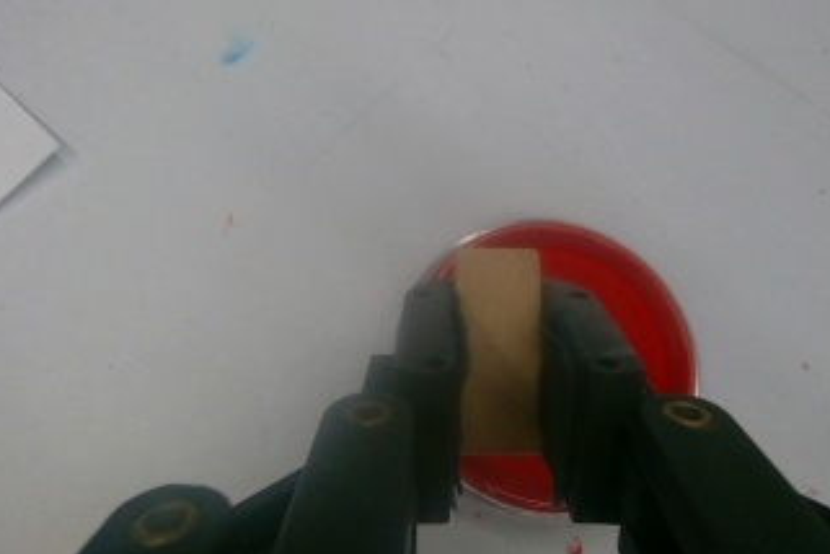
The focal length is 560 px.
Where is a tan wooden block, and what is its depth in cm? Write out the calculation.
Pixel: (497, 337)
Opposite edges: (496, 249), (496, 454)
Size in pixels = 454 - 249 = 205 px
True size ≈ 3.5 cm
Depth = focal length · true size / size in pixels = 560 · 3.5 / 205 = 9.6 cm
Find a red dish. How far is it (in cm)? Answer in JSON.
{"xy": [639, 324], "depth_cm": 15.0}
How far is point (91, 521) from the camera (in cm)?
13.7
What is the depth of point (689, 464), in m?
0.06
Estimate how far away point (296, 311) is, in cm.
15.6
